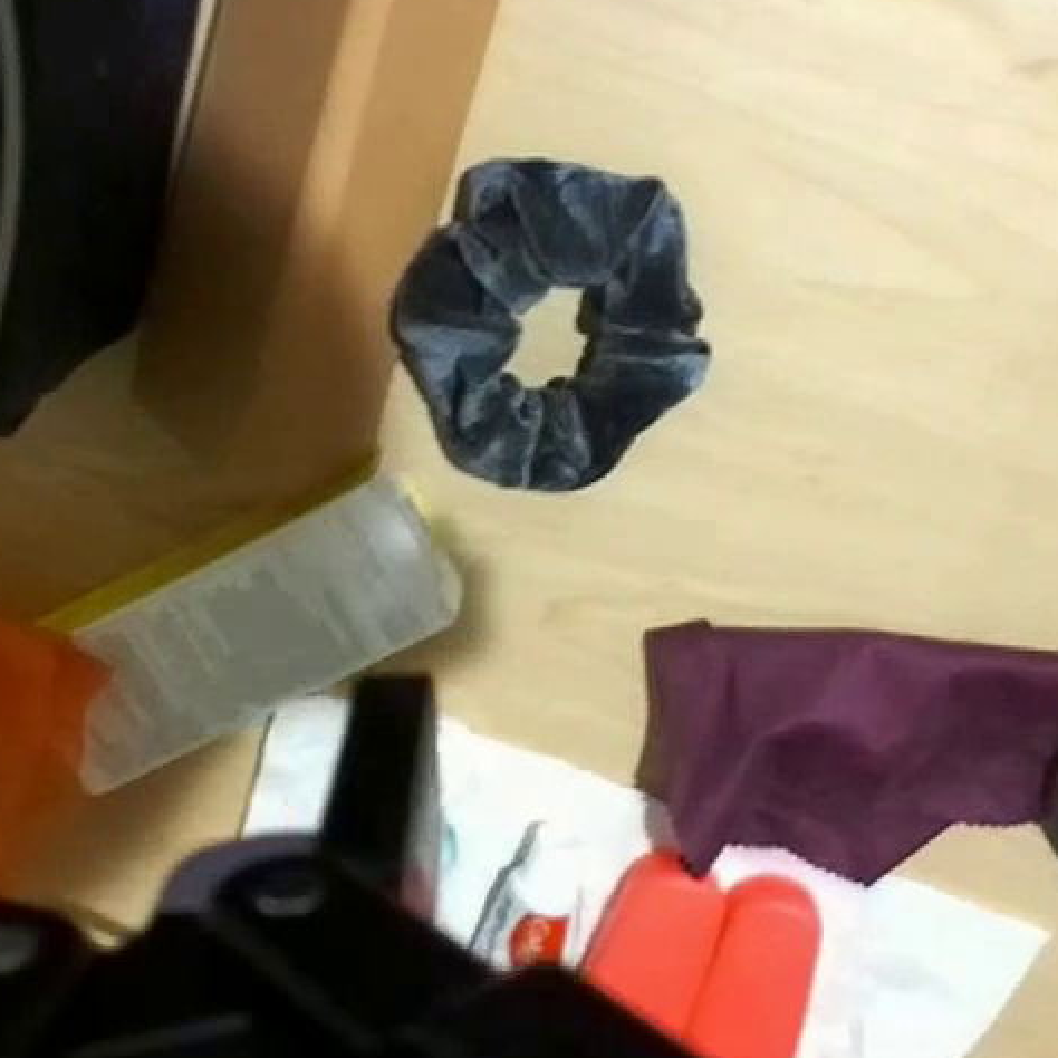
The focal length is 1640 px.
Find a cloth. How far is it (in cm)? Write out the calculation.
Pixel: (835, 737)
Opposite edges: (649, 739), (1053, 772)
Size in the image = sqrt((1053 - 649)^2 + (772 - 739)^2) = 405 px
True size: about 13.4 cm
Depth = focal length * true size / size in the image = 1640 * 13.4 / 405 = 54.3 cm
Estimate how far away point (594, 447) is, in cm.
48.1
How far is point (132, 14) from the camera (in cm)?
39.0
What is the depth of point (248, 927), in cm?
11.1
